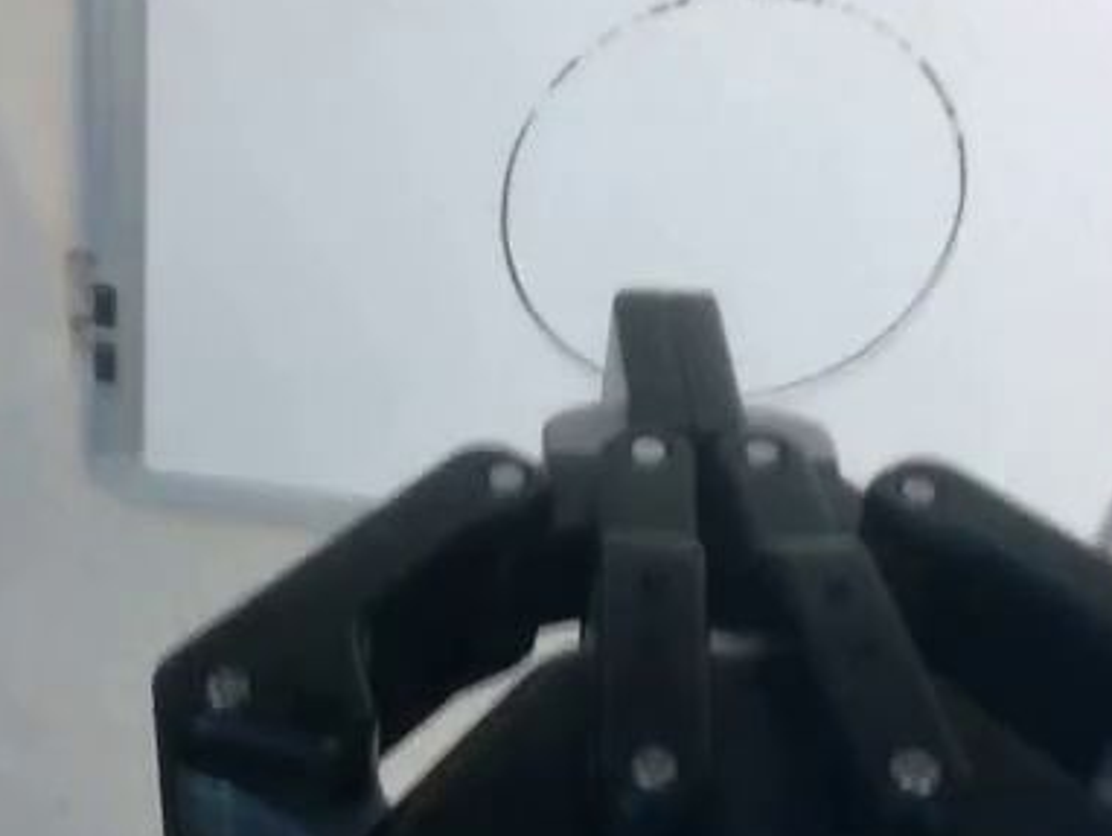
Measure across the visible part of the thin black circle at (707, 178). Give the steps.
Real size: about 15.1 cm
Edge pixels: (515, 144), (962, 224)
Size in the image = sqrt((962 - 515)^2 + (224 - 144)^2) = 454 px
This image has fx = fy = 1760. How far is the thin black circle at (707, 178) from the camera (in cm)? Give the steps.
Distance from the camera = focal length * real size / size in the image = 1760 * 15.1 / 454 = 58.5 cm
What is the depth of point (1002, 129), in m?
0.57
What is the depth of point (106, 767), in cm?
80.2
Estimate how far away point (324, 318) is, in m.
0.63
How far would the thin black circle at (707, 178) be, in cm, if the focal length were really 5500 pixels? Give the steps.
Distance from the camera = focal length * real size / size in the image = 5500 * 15.1 / 454 = 182.9 cm
